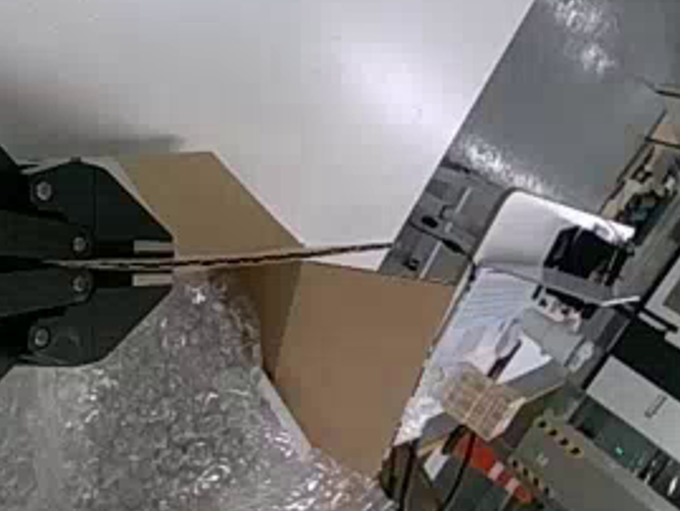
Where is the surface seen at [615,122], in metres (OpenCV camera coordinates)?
(1.741, -0.842, 3.303)

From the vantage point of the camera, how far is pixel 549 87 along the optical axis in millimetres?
2479

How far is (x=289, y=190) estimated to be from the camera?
16.42 inches

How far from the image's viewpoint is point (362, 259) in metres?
0.517

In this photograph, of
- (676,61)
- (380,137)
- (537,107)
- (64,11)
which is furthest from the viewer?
(676,61)

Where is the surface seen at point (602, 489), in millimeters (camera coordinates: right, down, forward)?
(3487, 3110, 6872)

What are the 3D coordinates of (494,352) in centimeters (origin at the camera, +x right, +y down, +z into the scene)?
(39.9, 25.1, 137.4)

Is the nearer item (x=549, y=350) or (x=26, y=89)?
(x=26, y=89)

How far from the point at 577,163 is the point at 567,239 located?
216.3 cm

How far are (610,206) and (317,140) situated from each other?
431.9 cm

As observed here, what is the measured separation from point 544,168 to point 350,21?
2.805 metres

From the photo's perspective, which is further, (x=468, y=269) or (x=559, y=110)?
(x=559, y=110)

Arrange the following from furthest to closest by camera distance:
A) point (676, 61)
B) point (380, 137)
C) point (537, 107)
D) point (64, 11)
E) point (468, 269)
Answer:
1. point (676, 61)
2. point (537, 107)
3. point (468, 269)
4. point (380, 137)
5. point (64, 11)

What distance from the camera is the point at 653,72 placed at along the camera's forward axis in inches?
128.88

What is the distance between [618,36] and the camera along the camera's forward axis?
8.764 feet

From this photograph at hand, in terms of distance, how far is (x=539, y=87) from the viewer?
2.419 m

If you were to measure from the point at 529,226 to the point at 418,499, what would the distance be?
1295mm

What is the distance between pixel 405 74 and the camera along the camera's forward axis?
17.08 inches

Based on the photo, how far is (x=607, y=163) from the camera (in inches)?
142.13

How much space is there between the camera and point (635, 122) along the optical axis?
11.631 feet

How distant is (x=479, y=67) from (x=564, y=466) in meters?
7.966

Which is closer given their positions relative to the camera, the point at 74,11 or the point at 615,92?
the point at 74,11

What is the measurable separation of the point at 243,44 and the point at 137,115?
75mm
